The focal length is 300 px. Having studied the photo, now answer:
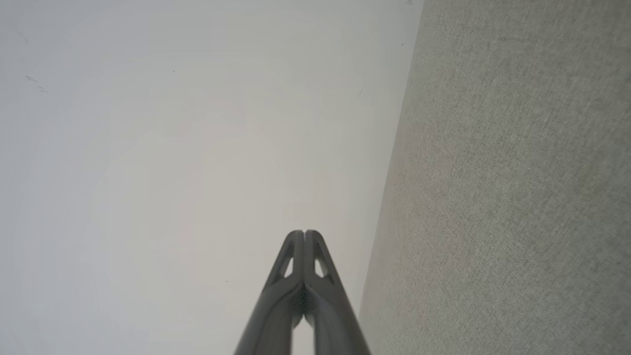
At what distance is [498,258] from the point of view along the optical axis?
172 mm

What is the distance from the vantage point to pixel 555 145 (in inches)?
5.70

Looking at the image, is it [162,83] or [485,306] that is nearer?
[485,306]

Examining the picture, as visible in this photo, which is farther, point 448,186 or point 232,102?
point 232,102

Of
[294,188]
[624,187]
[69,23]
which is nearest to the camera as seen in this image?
[624,187]

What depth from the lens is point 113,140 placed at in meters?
0.540

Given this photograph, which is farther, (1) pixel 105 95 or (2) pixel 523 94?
(1) pixel 105 95

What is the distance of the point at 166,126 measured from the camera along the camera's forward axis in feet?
1.908

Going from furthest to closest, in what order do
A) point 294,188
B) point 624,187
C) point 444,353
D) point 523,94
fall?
1. point 294,188
2. point 444,353
3. point 523,94
4. point 624,187

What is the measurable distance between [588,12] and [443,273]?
173 mm

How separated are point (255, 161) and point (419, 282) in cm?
44.9

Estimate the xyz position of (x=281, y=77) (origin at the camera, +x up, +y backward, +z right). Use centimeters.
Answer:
(18.6, -57.5, -6.5)

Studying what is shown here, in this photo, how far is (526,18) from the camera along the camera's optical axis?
0.167m

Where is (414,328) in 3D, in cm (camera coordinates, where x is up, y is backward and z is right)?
(-14.1, -26.3, 9.2)

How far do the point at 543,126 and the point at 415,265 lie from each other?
16.0 centimetres

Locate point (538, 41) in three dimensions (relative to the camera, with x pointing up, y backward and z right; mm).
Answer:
(69, -159, 113)

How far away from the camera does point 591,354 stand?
4.69 inches

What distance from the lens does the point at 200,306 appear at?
2.275 feet

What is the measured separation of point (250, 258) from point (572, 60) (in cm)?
66.3

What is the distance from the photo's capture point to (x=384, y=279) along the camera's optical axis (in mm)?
345

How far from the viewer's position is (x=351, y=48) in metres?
0.567

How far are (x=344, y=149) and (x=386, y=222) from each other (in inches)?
12.02

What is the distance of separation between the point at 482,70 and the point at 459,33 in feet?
0.155
